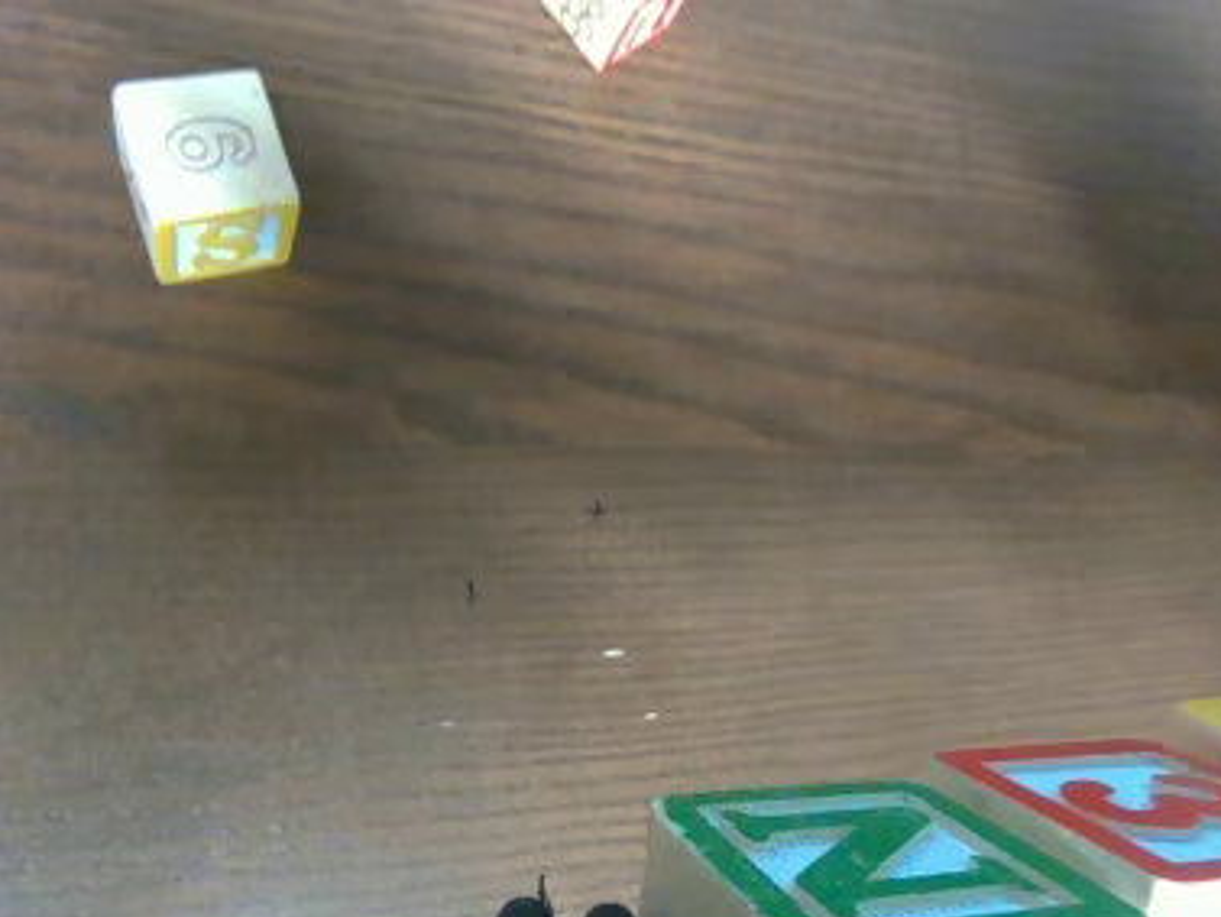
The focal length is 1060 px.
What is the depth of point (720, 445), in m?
0.277
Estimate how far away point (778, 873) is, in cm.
7.8
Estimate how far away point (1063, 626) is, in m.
0.306
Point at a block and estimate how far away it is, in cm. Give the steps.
Location: (195, 127)
Edge pixels: (192, 74), (225, 272)
Size in pixels = √((225 - 192)² + (272 - 74)²) = 201 px
Real size ≈ 4.0 cm
Depth = focal length × real size / size in pixels = 1060 × 4.0 / 201 = 21.1 cm
